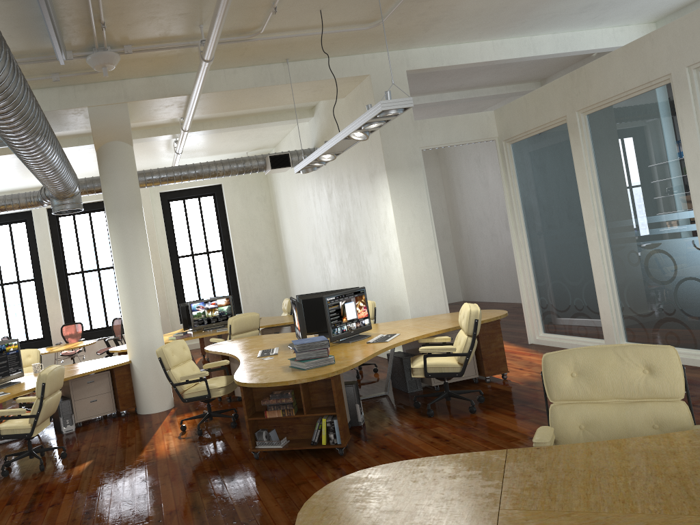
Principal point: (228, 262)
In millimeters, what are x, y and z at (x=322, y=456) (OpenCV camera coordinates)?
(815, 1679, 5252)

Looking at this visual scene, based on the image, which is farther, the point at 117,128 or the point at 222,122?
the point at 222,122

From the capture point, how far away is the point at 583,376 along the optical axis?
3.11 m

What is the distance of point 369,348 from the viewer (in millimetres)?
5971

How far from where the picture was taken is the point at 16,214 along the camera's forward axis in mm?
14568

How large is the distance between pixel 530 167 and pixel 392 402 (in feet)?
13.2

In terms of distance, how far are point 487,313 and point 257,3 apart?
4.40 metres

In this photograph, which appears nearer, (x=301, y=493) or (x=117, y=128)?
(x=301, y=493)

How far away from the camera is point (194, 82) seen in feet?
24.4

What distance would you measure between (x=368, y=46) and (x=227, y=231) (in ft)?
25.1

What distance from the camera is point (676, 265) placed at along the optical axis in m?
6.31

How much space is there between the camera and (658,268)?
257 inches

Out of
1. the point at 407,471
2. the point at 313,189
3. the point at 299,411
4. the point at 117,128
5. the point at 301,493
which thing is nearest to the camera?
the point at 407,471

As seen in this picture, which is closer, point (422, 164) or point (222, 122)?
point (422, 164)

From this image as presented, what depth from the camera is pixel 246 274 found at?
15.2 meters

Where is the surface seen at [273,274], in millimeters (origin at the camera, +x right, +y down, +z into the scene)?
(1113, 301, 15262)

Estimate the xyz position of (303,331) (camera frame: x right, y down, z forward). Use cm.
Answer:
(82, 76, 667)

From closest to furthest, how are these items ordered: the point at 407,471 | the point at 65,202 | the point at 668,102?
the point at 407,471 < the point at 668,102 < the point at 65,202

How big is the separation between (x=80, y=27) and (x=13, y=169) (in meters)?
6.58

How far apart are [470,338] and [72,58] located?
515 centimetres

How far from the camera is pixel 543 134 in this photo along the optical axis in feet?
26.1

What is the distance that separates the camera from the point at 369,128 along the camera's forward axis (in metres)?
5.92

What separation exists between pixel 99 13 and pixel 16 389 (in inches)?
169
